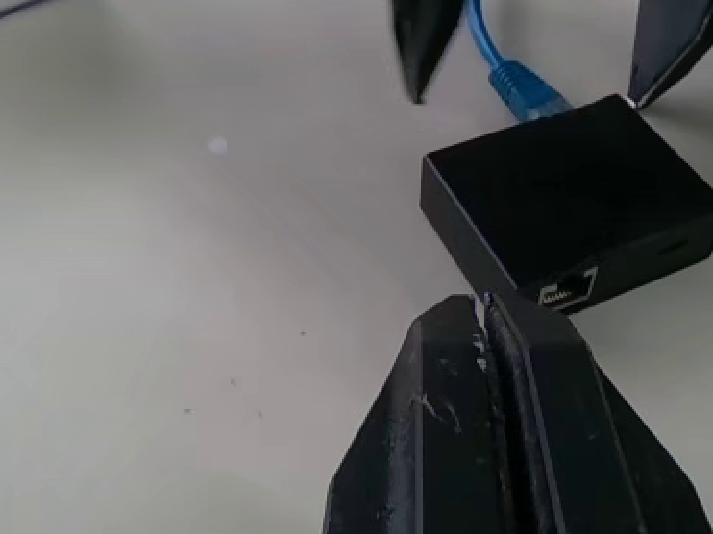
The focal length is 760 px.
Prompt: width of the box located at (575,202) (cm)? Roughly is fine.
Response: about 6 centimeters

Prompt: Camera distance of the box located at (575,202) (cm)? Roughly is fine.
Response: about 16 centimeters

